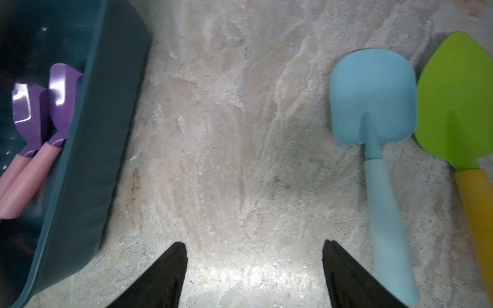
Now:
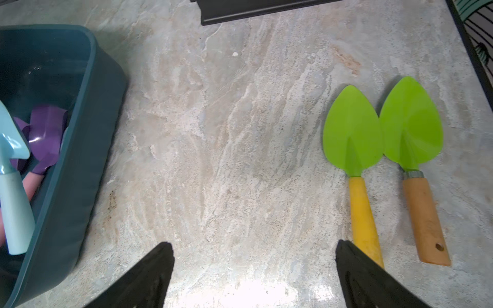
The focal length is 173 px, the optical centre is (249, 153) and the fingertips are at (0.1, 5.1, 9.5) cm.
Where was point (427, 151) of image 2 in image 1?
out of view
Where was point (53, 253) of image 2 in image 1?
[73, 238]
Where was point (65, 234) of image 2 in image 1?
[83, 217]
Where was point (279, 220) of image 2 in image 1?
[346, 221]
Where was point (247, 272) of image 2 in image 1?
[300, 283]
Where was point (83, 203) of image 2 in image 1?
[103, 182]
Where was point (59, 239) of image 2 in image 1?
[78, 223]
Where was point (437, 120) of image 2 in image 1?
out of view
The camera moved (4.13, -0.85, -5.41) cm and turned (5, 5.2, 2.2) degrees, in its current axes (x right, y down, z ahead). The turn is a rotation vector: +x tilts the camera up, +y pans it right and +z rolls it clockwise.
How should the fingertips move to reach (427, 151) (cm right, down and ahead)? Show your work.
Same point in image 1: out of view, so can't triangulate
Depth by eye ≈ 20.4 cm
Right of the camera = (x − centre x) × depth / focal length = (427 − 249) × 20.4 / 173 = 21.0 cm
Down from the camera = (y − centre y) × depth / focal length = (151 − 153) × 20.4 / 173 = -0.2 cm
Offset = (right, down, depth) − fingertips = (21.0, -0.2, 20.4) − (0.1, 5.1, 9.5) = (20.9, -5.3, 10.9) cm
If I closed now, would that point be between the fingertips? no
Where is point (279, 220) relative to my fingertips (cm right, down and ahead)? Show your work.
Same point in image 1: (346, 221)
Lens distortion: small
Without the rotation = (346, 221) rotated by (-5, -5.2, -2.2) degrees = (332, 232)
Disparity in x = 332 − 279 = 53 px
Pixels from centre = 332 − 249 = 83 px
Depth = (focal length × move right − pixels from centre × move ahead) / disparity = (173 × 4.13 − 83 × (-5.41)) / 53 = (714.49 − (-449.03)) / 53 = 1163.52 / 53 = 22.0 cm
Right of the camera ≈ 3.8 cm
Down from the camera ≈ 7.9 cm
Offset = (right, down, depth) − fingertips = (3.8, 7.9, 22.0) − (0.1, 5.1, 9.5) = (3.7, 2.8, 12.5) cm
If I closed now, would that point be between the fingertips? no
